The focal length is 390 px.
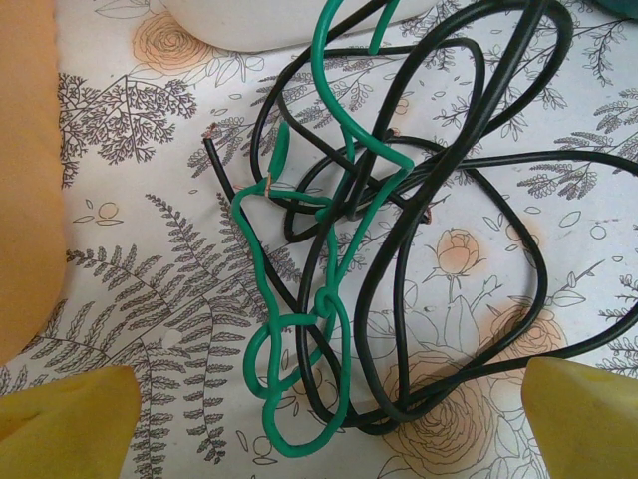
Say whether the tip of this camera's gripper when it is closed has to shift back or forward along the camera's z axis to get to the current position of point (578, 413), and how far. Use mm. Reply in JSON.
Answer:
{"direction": "back", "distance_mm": 20}

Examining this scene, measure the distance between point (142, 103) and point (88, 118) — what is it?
0.077 feet

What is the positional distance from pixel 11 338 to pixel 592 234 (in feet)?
0.67

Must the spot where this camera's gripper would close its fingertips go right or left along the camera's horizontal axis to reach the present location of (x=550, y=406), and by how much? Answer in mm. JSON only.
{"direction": "right", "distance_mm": 47}

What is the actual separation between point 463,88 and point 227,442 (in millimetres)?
170

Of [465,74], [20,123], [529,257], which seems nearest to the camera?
[20,123]

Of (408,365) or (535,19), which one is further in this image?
(408,365)

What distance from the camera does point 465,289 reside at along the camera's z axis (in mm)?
141

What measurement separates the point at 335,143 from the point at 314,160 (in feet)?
0.04

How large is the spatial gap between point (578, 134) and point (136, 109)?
7.57 inches

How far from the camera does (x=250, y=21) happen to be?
155 mm

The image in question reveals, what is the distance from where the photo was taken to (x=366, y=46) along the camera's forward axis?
18.2 centimetres

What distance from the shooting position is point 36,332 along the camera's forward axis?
0.412ft

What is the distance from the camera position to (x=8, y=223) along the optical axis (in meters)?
0.10

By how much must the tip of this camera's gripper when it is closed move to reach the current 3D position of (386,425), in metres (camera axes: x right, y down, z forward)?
(0.019, 0.025, 0.029)

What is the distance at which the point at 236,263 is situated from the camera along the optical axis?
14.4cm

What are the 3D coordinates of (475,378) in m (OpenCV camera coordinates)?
(0.049, 0.044, 0.123)

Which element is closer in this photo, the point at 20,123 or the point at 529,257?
the point at 20,123

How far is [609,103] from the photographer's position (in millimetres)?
172

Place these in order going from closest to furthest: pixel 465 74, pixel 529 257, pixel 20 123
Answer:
pixel 20 123 → pixel 529 257 → pixel 465 74

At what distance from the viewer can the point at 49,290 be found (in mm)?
126

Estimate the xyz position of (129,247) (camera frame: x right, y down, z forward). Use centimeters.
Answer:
(-7.3, 0.3, 14.5)

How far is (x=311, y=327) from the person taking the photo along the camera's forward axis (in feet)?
0.43

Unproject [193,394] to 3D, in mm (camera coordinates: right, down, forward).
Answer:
(-42, 51, 128)

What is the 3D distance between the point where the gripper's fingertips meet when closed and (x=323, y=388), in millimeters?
38

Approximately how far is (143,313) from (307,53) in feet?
0.38

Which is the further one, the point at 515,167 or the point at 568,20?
the point at 515,167
